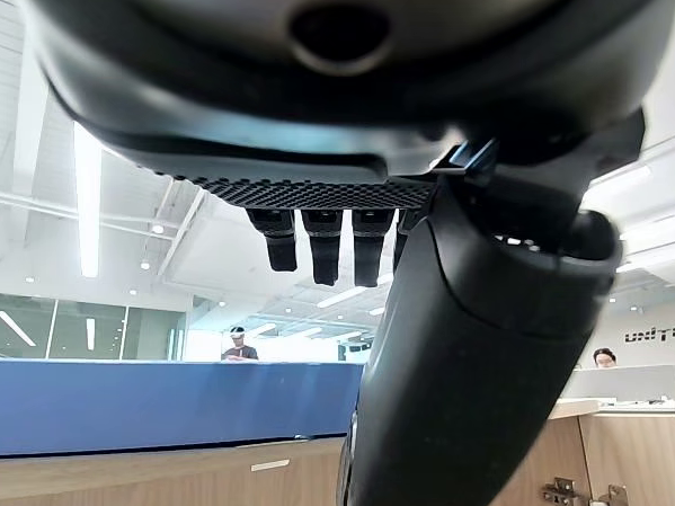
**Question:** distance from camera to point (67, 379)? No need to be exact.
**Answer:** About 15 cm.

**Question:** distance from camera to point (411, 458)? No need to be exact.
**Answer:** About 6 cm.

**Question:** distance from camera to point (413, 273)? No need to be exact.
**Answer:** About 6 cm.

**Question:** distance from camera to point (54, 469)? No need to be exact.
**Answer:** About 15 cm.

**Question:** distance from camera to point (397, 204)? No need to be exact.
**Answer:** About 10 cm.

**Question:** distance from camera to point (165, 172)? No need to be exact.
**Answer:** About 7 cm.

